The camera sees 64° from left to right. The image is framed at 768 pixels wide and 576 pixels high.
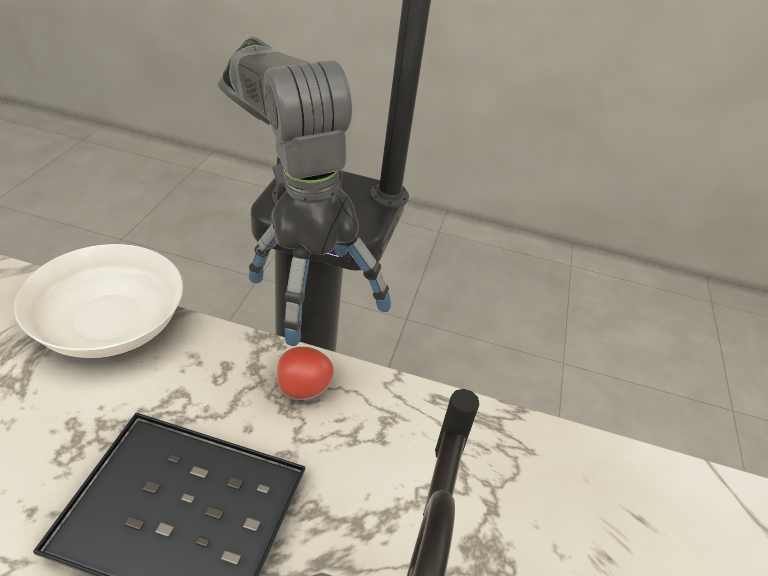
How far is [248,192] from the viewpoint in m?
2.831

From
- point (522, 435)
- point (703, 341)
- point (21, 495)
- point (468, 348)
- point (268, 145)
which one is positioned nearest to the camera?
point (21, 495)

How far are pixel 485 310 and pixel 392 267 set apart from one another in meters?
0.424

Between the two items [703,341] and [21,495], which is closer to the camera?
[21,495]

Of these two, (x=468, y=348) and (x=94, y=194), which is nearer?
(x=468, y=348)

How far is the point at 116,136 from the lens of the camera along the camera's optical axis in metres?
3.064

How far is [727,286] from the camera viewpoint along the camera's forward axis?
270.5 cm

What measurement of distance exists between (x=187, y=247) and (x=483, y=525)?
203.7 centimetres

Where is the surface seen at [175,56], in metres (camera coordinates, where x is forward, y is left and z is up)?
(2.782, 0.946, 1.050)

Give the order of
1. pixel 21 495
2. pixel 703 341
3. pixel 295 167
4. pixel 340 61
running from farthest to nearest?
pixel 340 61
pixel 703 341
pixel 21 495
pixel 295 167

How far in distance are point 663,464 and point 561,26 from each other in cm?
189.6

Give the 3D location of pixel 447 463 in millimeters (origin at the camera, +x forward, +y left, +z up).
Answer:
(567, -59, -162)

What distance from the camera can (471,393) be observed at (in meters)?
0.588

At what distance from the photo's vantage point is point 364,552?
2.265ft

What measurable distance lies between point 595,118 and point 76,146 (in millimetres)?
2380

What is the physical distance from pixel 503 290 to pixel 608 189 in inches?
25.24

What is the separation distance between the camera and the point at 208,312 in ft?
7.338

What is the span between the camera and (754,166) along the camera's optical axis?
238.7 centimetres

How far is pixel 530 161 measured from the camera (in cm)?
262.9

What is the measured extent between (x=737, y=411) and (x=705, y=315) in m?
0.500

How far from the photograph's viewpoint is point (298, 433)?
31.36 inches

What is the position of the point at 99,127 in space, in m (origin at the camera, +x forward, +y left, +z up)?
(3.110, 1.443, 0.814)

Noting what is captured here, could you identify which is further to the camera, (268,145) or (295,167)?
(268,145)
